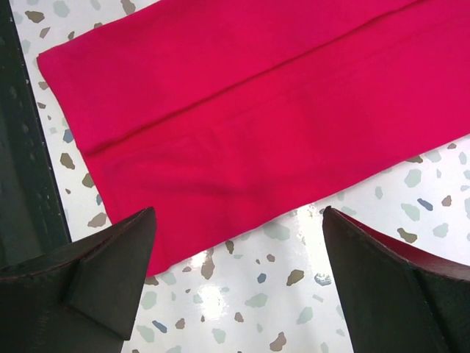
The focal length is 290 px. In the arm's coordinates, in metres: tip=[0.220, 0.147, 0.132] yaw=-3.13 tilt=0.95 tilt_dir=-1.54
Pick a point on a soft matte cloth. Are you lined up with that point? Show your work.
Soft matte cloth: at (224, 114)
Spot straight below the gripper: (243, 209)
Gap right in the image ≈ -0.018 m
Gap up in the image ≈ 0.089 m
Image right, in the arm's axes = (cos(yaw), sin(yaw)) = (cos(-3.13), sin(-3.13)) = (-1.000, -0.012)
Image up, in the arm's axes = (-sin(yaw), cos(yaw)) = (0.012, -1.000)
Move = gap right × image right + gap up × image up = -0.018 × (-1.000, -0.012) + 0.089 × (0.012, -1.000) = (0.019, -0.089) m
New position = tip + move = (0.220, 0.147) + (0.019, -0.089) = (0.239, 0.058) m
Distance to move = √(0.019² + (-0.089)²) = 0.091 m
Lined up (within 0.02 m)? 0.091 ≥ 0.02, so no
